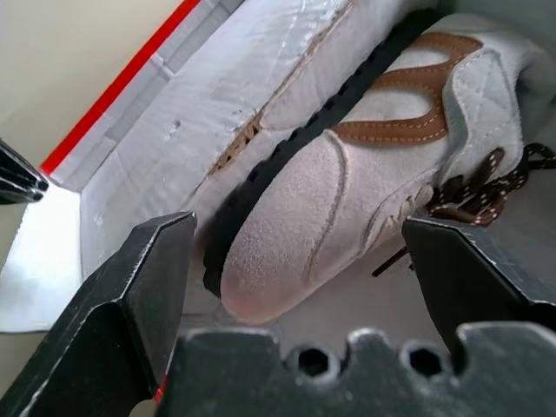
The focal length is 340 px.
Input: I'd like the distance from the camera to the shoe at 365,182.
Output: approx. 113 millimeters
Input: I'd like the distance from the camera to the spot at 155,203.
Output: approx. 118 millimeters
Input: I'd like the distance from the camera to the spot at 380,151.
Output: approx. 115 millimeters
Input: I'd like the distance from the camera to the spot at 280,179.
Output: approx. 116 millimeters
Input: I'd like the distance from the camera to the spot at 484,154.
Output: approx. 116 millimeters
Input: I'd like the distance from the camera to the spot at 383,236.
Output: approx. 119 millimeters
